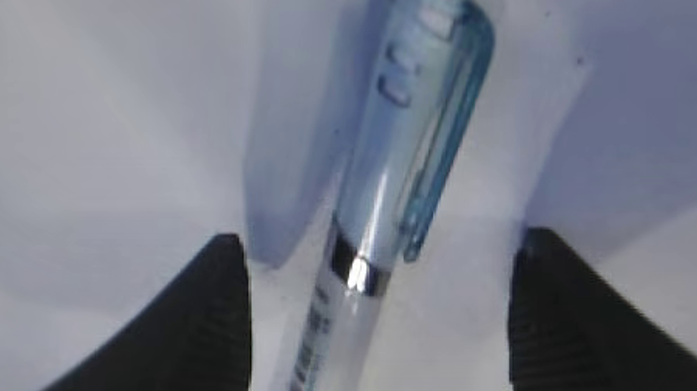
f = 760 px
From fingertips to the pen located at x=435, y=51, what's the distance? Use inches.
That's about 1.5 in.
